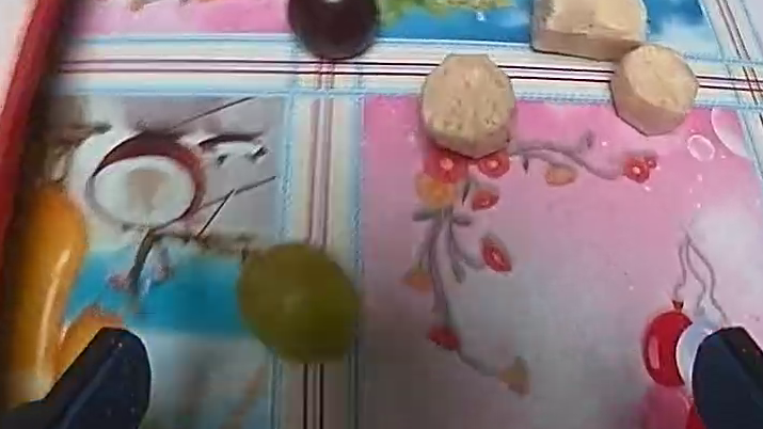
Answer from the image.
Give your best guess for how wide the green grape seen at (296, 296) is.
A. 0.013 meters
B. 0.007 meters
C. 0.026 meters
C

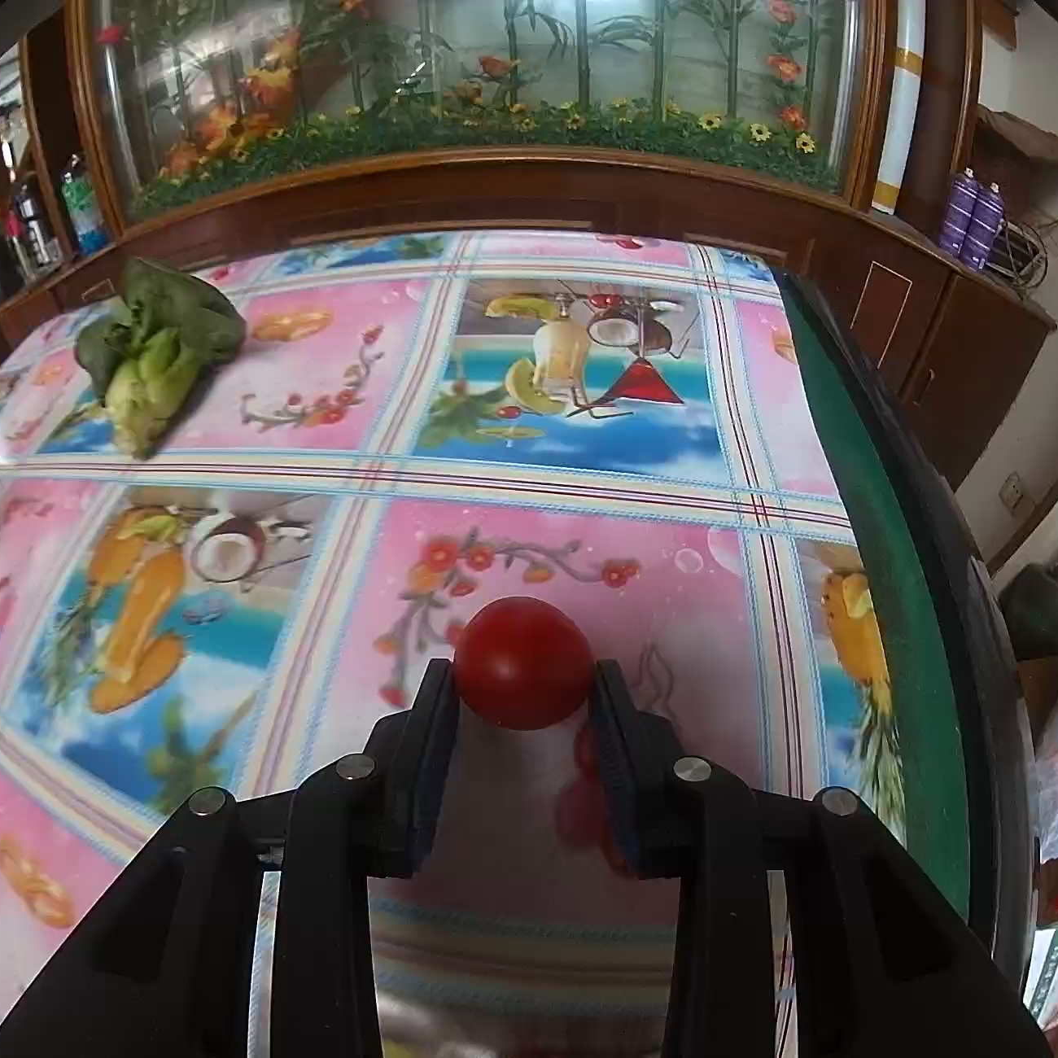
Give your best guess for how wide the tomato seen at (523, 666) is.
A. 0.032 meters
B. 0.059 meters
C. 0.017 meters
A

